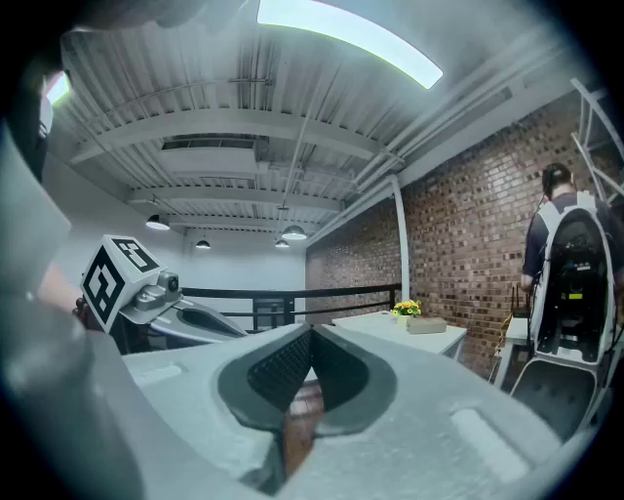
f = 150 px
Using depth, how far is the point at <214, 161> from the box located at <427, 325>? Answer in a sentence. The Euclidean distance from the point at <214, 161> to the box located at <427, 325> measures 2.75 meters.
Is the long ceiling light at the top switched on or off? Switched on
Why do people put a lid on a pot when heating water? A lid keeps the heat in, so the water boils sooner.
Tell which is farther away: the box located at <427, 325> or the point at <214, 161>. Answer in a sentence. Of the box located at <427, 325> and the point at <214, 161>, the camera is farther from the point at <214, 161>.
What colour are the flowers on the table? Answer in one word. Yellow
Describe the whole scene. This is a fisheye view from a gripper in a large room with a pale beamed ceiling and hanging lamps. A brick wall runs along the right, where a person stands facing away near some equipment, and a table with flowers sits in front of it. On the left, another gripper-like device carries a white cube with black square markers.
